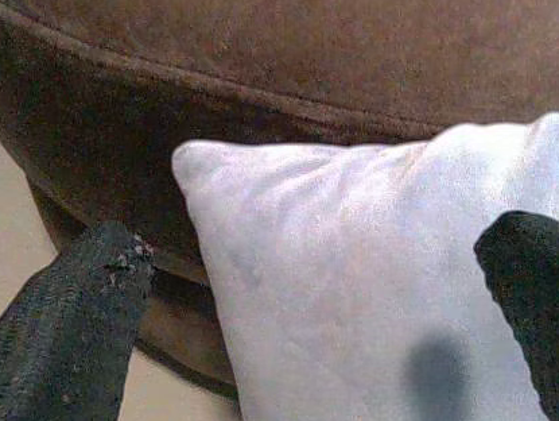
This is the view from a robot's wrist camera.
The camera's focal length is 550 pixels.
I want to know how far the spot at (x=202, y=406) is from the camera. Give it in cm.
~50.2 centimetres.
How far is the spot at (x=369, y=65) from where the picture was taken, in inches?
~8.5 inches.
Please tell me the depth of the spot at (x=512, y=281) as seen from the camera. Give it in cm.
~9.5 centimetres.
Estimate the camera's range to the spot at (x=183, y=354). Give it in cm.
~45.2 centimetres.
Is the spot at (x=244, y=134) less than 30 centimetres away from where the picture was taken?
Yes.
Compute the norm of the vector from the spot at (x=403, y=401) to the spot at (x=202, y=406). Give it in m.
~0.380 metres.
